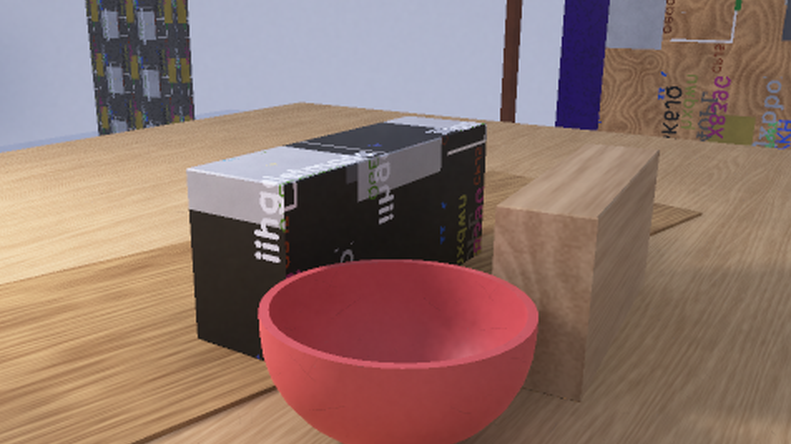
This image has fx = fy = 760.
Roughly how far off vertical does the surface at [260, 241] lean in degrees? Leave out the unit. 0
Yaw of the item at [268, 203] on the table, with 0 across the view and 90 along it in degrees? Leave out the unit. 58
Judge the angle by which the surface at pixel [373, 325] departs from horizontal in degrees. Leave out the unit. 63
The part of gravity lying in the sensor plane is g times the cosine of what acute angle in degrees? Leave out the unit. 16
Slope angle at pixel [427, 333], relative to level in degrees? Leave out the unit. 58
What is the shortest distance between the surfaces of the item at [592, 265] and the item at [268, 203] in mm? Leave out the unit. 63
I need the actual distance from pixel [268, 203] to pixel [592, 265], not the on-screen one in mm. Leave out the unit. 141
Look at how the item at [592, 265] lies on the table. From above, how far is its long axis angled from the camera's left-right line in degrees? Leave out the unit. 64
